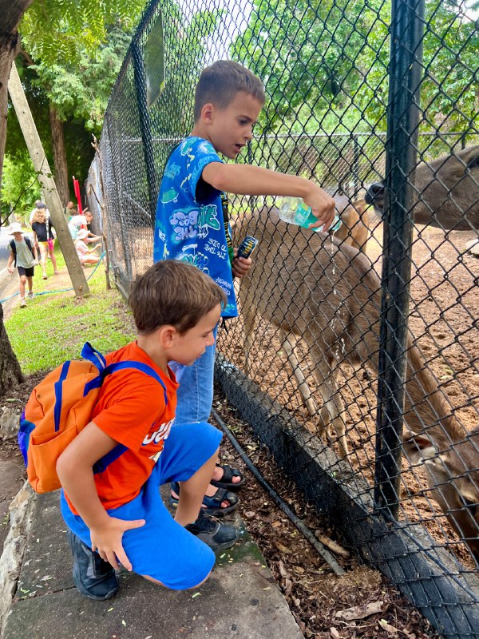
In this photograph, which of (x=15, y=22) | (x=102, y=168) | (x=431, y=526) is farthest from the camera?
(x=102, y=168)

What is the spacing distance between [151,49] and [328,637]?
4.71m

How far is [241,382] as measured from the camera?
430 cm

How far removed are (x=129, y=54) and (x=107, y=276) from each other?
22.2 ft

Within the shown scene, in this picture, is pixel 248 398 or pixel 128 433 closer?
pixel 128 433

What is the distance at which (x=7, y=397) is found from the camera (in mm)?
4832

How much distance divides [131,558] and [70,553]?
2.30ft

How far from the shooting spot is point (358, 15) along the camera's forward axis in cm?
192

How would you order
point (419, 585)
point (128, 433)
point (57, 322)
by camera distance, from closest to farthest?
1. point (128, 433)
2. point (419, 585)
3. point (57, 322)

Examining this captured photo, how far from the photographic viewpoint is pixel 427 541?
91.0 inches

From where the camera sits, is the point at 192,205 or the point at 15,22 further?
the point at 15,22

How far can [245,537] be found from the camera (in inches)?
106

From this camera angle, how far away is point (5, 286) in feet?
53.1

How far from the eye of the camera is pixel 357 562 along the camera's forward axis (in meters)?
2.59

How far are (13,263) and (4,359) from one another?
9.09m

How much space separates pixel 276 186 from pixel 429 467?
1832 mm

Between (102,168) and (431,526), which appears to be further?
(102,168)

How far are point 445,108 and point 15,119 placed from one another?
24.5m

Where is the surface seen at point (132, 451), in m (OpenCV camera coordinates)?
(-0.42, 0.52, 1.99)

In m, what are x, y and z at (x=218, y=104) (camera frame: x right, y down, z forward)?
(-0.10, -1.00, 2.32)

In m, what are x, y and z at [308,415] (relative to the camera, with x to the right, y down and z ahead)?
(0.62, 0.86, 4.50)

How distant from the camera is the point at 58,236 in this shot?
33.2ft

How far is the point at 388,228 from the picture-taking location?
2.14 meters
